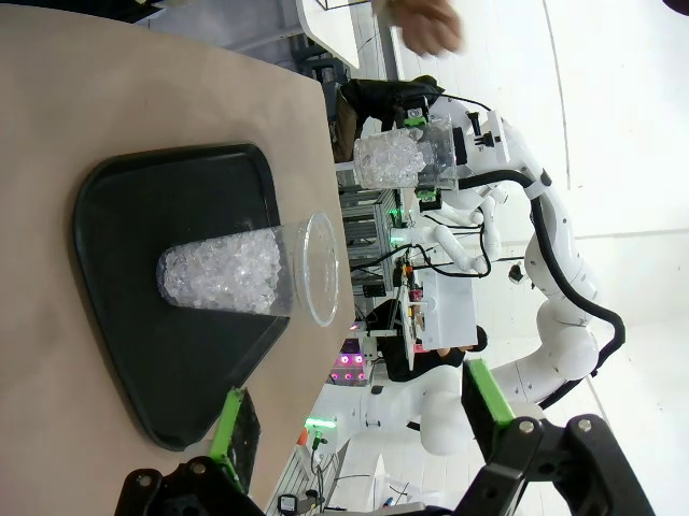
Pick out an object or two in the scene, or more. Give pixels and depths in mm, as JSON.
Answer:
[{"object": "black tray", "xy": [129, 355], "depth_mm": 284}]

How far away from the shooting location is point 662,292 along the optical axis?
360.8cm

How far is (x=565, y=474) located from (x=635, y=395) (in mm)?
4010

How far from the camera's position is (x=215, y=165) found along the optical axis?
0.418 meters

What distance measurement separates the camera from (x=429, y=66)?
3.484 meters

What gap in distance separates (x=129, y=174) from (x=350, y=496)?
2.704 metres

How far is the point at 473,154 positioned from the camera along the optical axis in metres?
0.508

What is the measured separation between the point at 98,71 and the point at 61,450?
0.297 meters

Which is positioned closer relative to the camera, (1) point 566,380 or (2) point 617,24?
(1) point 566,380

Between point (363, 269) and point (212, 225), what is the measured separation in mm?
2341

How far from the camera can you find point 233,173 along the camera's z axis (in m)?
0.455

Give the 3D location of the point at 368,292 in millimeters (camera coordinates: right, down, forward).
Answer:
(103, 93, 2677)

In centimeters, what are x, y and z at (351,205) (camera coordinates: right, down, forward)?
(-1.7, -53.2, 276.3)

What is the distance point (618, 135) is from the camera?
320.3 cm

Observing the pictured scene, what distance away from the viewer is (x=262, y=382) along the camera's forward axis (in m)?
0.515

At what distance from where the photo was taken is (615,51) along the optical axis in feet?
9.375

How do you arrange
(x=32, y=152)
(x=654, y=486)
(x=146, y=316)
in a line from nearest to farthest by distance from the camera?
(x=32, y=152)
(x=146, y=316)
(x=654, y=486)

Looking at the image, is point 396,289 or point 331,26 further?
point 396,289
